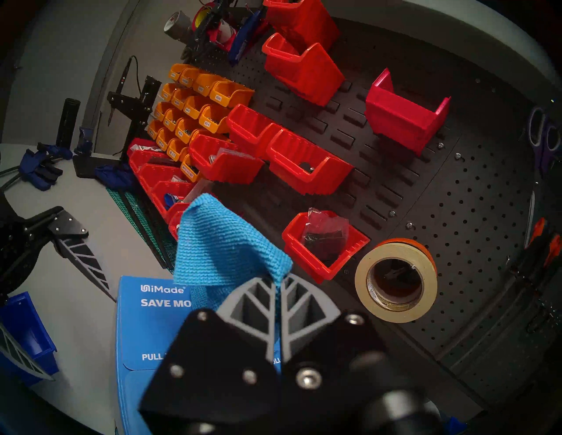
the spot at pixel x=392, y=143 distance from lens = 39.4 cm
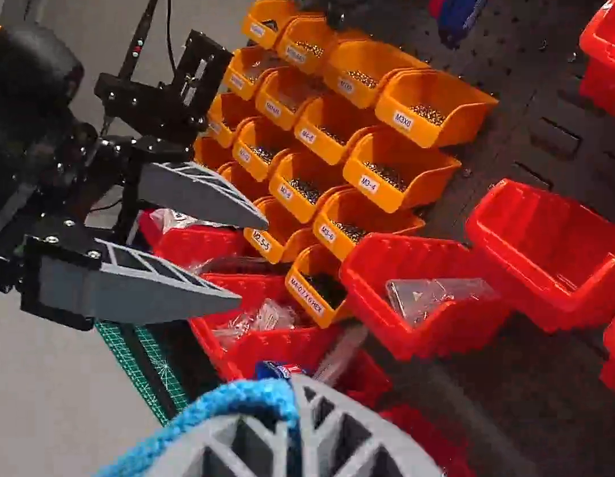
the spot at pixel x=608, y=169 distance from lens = 49.8 cm
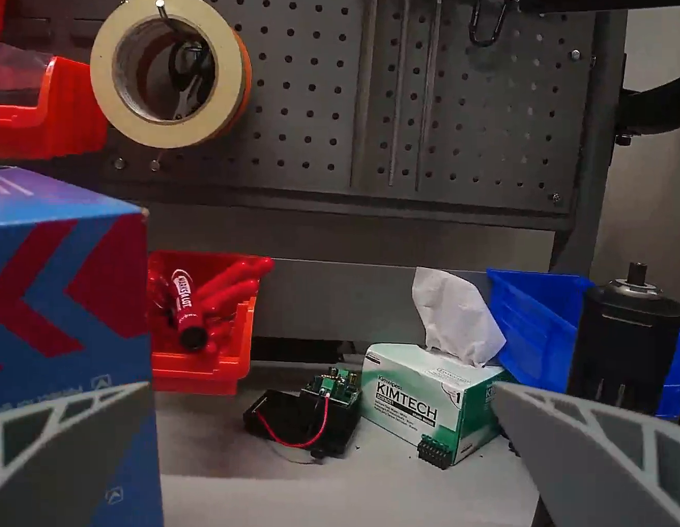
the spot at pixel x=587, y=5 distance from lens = 32.9 cm
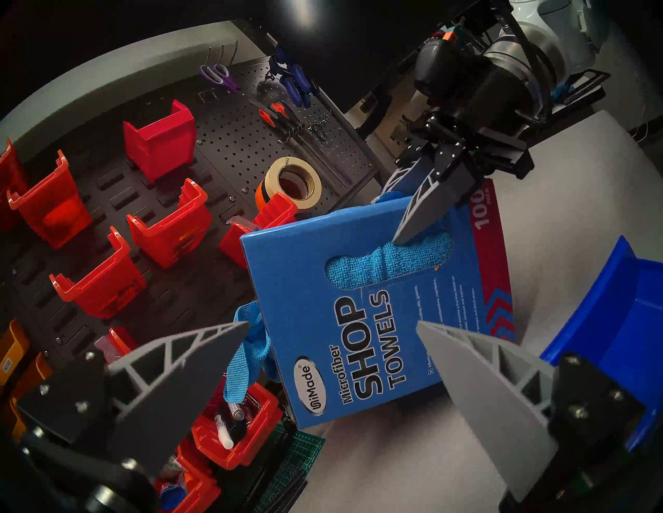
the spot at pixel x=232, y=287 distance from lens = 49.5 cm
